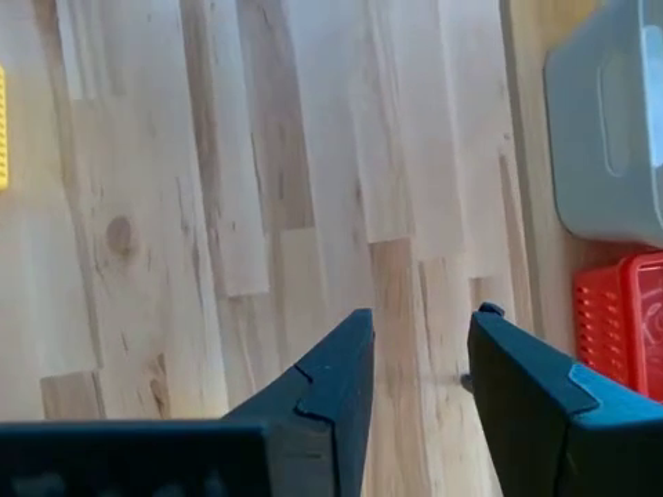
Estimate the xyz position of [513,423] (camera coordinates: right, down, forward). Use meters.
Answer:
(0.032, 0.031, 0.076)

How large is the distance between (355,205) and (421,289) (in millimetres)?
97

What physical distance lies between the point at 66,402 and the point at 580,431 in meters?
0.403

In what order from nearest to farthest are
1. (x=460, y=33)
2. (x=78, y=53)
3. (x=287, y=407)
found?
(x=287, y=407) → (x=78, y=53) → (x=460, y=33)

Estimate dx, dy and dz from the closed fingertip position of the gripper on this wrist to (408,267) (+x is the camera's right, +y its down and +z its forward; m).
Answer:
(0.048, -0.002, 0.294)

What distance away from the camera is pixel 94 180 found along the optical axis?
0.370m

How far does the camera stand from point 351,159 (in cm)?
39.5

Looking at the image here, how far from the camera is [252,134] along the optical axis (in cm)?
38.5

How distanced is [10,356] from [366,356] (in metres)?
0.378

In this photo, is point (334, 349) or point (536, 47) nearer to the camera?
point (334, 349)

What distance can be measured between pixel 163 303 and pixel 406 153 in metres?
0.241

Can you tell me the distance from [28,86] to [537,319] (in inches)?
15.97

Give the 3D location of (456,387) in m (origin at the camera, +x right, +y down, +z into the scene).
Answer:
(0.117, 0.129, 0.407)

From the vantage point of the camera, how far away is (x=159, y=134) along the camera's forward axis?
37.5 cm

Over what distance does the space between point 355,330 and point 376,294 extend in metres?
0.310

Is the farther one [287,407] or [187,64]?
[187,64]

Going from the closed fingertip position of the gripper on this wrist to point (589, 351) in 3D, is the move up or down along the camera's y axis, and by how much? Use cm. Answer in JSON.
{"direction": "down", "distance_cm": 4.1}

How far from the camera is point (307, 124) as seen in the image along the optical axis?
39.0 cm

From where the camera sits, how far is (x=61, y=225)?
367mm

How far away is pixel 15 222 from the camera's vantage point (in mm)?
363

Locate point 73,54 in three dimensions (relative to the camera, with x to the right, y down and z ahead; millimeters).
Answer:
(-198, -150, 368)

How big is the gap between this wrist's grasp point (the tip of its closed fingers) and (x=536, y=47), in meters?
0.231

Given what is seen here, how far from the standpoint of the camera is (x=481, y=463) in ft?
1.346

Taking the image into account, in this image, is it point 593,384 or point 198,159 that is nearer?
point 593,384

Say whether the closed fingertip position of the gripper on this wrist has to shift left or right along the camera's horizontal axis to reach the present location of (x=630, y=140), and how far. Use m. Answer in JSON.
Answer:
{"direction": "right", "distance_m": 0.114}

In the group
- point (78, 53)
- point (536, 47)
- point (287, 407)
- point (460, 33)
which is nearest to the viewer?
point (287, 407)

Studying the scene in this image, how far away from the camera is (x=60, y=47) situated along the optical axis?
36.7cm
